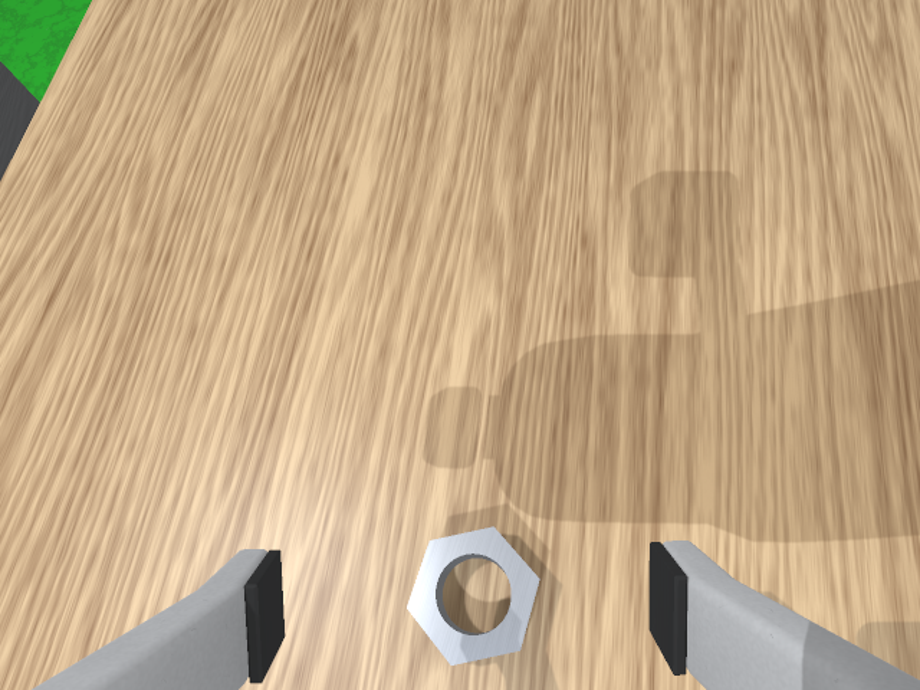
Does the spot at (x=394, y=334) lie on the left-hand or right-hand side of the gripper?
Answer: Left.
hand lined up w/ the nut to within 2 centimeters? (yes/no)
Answer: No.
Give the horizontal offset in the image from the fingertips to the spot at (x=56, y=187). I need it in cm.
Answer: Left: 20 centimeters.
Fingertips to the spot at (x=456, y=426), what's the distance? I need it in cm.
Answer: 13 centimeters.
Up or down from the gripper's aim in the wrist cam: how far to the spot at (x=56, y=187)? I need it in cm.
Answer: Up: 11 centimeters.
Teleop check — nudging the hand 20 centimeters forward, would it still be short of the nut? (yes/no)
Answer: No.
